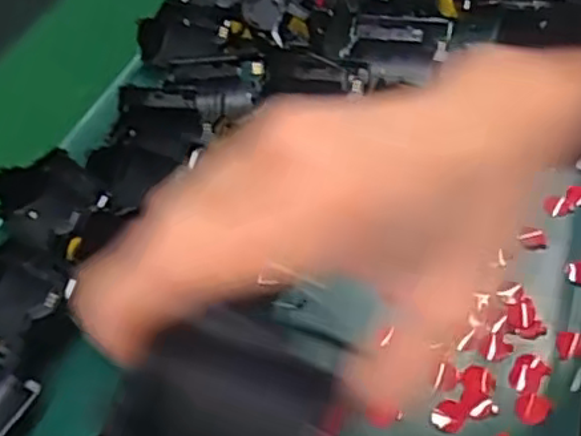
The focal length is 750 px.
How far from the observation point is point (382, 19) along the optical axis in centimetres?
52.8

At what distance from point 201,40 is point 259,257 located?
0.39 metres

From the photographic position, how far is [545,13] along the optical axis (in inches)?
21.72

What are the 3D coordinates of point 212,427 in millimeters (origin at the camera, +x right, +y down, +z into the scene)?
(-24, 66, 251)

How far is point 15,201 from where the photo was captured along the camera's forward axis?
0.47 meters

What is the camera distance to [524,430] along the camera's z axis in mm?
365

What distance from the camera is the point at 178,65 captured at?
1.774ft

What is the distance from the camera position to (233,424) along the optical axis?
25.0 cm

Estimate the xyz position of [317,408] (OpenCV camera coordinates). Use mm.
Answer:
(9, 60, 247)

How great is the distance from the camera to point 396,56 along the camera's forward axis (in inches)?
20.96

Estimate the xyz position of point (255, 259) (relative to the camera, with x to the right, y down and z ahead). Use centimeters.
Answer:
(-0.9, 1.1, 20.2)

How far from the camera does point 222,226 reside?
0.20 m

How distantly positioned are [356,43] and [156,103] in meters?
0.15

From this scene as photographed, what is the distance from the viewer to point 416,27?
525 millimetres
